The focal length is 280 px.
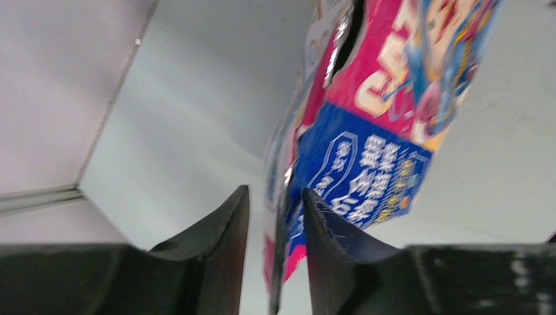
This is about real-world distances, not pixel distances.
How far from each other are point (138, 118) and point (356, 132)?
52.2 cm

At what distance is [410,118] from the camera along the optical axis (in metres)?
0.188

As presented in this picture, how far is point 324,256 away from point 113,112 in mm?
627

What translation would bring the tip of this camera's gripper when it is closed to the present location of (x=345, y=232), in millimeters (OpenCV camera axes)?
(23, 5, -64)

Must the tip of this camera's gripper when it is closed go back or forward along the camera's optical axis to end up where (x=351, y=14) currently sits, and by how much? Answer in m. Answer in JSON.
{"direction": "back", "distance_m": 0.026}

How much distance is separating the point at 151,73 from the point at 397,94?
20.06 inches

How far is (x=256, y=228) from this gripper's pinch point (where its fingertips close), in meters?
0.346

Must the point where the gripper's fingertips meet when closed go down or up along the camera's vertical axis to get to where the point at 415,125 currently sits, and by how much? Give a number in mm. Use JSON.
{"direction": "up", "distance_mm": 40}

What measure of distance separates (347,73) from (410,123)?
0.266 ft

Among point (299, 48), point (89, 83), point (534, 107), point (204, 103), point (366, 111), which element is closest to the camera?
point (366, 111)

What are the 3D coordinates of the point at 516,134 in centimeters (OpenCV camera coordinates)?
(29.2, -3.0, 34.3)

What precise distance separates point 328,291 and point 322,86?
85mm

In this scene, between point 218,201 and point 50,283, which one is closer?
point 50,283

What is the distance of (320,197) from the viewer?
123mm

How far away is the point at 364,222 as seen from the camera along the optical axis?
21.3 cm

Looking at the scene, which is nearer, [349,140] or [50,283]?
[50,283]

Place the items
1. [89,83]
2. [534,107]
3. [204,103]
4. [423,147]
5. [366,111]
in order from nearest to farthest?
[366,111]
[423,147]
[534,107]
[204,103]
[89,83]

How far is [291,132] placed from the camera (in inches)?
5.26

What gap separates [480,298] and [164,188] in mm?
573

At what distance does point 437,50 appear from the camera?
18.2cm

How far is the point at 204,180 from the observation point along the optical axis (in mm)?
511

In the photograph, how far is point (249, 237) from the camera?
0.484 meters

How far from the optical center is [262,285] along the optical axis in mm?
479

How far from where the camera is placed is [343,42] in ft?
0.411

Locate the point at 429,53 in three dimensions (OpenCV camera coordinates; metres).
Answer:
(0.093, -0.066, 0.175)

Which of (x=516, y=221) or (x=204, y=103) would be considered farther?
(x=204, y=103)

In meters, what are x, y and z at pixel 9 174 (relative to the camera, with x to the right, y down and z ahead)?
(-0.507, 0.030, 0.524)
